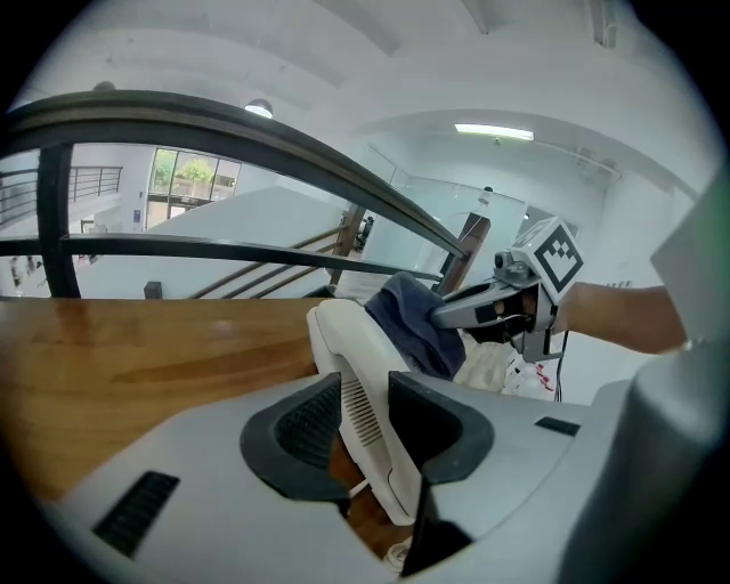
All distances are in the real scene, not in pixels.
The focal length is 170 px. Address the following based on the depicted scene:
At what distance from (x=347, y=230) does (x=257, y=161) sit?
6.870ft

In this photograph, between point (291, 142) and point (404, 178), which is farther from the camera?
point (404, 178)

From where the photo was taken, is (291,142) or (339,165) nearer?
(291,142)

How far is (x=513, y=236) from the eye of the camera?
2.646m

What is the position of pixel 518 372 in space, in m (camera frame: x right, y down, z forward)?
(1.931, 1.020, 1.657)

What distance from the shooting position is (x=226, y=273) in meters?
1.547

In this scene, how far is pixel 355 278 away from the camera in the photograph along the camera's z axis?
3.476 m

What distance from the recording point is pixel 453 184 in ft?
11.025

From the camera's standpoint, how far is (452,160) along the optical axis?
10.653 ft

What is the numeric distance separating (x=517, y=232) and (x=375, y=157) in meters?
3.457

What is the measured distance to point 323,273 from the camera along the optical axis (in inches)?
91.29

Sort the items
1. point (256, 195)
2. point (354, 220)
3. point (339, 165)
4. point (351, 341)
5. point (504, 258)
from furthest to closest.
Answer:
point (354, 220)
point (256, 195)
point (339, 165)
point (504, 258)
point (351, 341)

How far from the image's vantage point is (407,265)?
13.325ft

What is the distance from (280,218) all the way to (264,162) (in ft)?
5.829

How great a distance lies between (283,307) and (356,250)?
201.59 inches

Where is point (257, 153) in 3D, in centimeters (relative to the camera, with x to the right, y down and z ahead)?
(-17.3, -22.0, 20.0)

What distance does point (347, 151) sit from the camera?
118.70 inches
